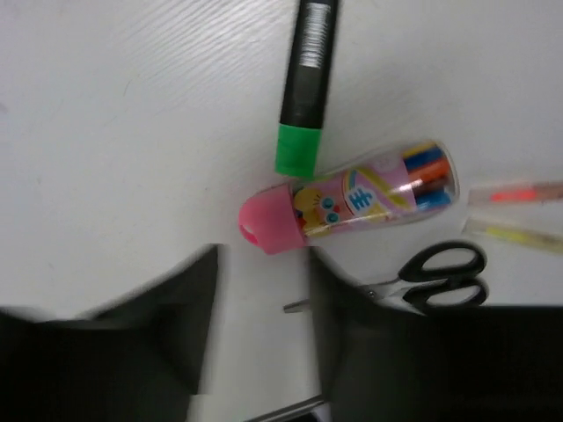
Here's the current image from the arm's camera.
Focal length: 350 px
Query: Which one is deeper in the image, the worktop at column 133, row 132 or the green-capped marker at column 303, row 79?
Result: worktop
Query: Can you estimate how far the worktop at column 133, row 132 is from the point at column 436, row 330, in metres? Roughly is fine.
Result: 0.23
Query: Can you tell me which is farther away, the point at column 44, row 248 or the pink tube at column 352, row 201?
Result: point at column 44, row 248
